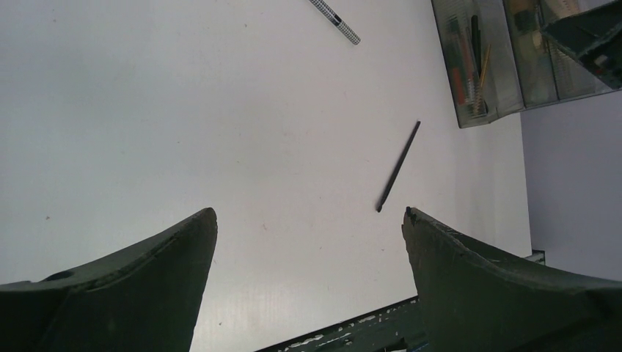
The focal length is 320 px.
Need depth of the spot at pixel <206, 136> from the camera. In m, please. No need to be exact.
about 0.26m

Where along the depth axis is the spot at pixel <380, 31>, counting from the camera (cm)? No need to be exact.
about 42cm

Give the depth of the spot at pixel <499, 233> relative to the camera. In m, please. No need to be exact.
about 0.61m

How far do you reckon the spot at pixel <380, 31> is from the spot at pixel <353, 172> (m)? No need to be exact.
about 0.20m

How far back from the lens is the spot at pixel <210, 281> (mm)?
about 257mm

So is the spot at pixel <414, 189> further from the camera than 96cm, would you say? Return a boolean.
false

